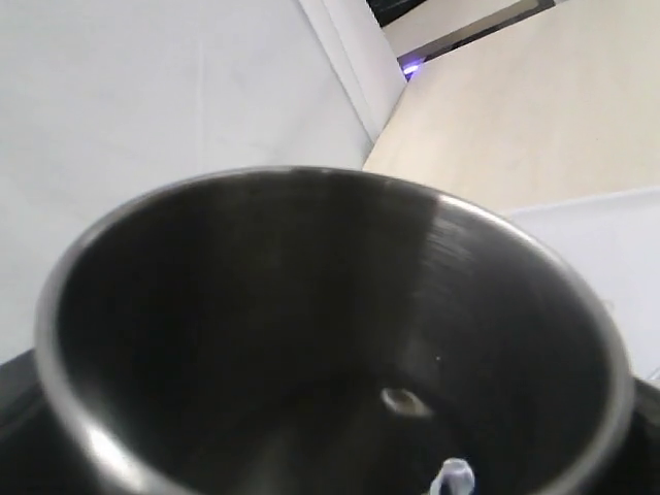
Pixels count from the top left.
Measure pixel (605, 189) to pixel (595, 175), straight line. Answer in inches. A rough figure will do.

1 inch.

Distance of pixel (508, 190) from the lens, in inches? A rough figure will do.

19 inches.

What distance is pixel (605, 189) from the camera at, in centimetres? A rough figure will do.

42 centimetres.

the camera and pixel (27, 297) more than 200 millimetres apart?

Yes.

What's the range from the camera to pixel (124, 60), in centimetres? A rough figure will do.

48 centimetres.

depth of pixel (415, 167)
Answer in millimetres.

634 millimetres.

